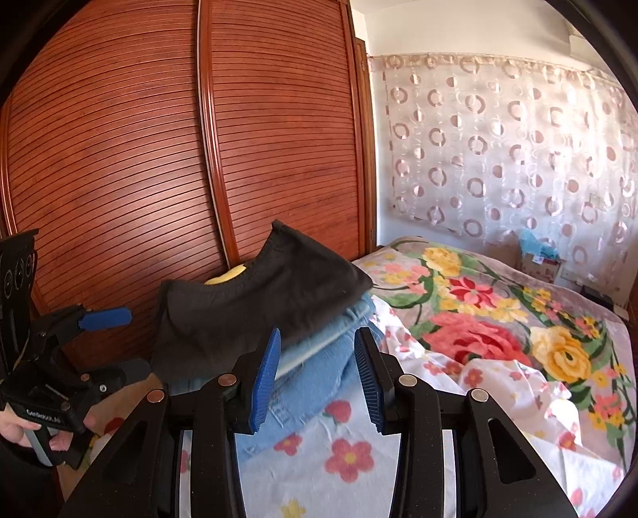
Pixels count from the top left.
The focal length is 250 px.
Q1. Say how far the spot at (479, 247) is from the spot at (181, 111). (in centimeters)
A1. 195.4 cm

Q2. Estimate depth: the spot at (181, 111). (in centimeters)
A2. 52.6 cm

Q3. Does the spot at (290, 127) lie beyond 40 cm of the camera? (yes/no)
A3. Yes

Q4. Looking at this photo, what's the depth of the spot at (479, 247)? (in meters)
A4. 1.581 m

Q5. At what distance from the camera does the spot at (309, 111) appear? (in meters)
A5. 0.806 m

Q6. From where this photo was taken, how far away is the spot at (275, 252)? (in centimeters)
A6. 30.6 cm

